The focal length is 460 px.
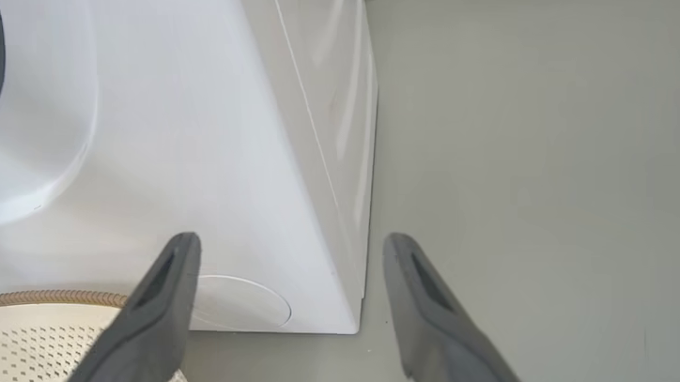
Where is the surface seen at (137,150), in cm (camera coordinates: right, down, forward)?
(-12.7, -2.5, 27.6)

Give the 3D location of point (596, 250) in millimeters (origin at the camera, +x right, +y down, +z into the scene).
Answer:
(243, 56, 475)

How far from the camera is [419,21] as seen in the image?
2.711ft

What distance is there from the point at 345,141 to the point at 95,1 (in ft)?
0.858

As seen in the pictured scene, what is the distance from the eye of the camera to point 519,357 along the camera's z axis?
42.4 centimetres

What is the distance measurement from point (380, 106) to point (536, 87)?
0.205 m

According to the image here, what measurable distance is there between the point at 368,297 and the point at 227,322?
14.6cm

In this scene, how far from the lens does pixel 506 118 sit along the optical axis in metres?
0.617

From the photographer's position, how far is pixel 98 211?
0.330 m

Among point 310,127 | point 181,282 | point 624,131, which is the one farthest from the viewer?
point 624,131

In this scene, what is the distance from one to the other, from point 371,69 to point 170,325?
23.48 inches

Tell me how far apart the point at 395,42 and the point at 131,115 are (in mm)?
622

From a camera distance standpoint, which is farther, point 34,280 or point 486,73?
point 486,73

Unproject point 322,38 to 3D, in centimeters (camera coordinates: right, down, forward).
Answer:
(-1.3, -11.9, 35.7)

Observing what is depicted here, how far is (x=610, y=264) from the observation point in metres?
0.463

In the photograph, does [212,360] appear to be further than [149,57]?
Yes

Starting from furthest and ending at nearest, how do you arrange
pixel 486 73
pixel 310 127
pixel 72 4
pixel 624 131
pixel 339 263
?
1. pixel 486 73
2. pixel 624 131
3. pixel 339 263
4. pixel 310 127
5. pixel 72 4

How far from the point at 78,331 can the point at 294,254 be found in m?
0.250

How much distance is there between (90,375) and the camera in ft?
0.206

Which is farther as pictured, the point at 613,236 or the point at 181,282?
the point at 613,236

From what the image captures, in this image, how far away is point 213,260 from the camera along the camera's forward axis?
1.214 ft

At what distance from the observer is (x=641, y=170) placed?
52.4 centimetres

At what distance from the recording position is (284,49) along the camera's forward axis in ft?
0.866
